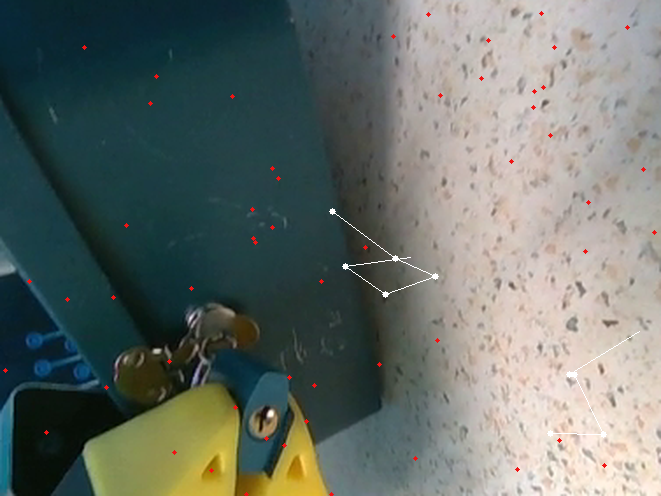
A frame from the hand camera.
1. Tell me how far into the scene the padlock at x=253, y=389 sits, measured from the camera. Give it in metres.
0.156
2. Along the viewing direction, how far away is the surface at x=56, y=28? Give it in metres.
0.138
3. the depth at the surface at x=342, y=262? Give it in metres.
0.196
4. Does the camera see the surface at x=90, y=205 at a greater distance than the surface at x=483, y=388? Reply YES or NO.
NO
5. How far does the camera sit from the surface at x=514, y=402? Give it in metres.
0.179
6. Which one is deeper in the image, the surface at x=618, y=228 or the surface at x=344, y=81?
surface at x=344, y=81
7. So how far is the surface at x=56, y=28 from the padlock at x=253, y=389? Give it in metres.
0.084
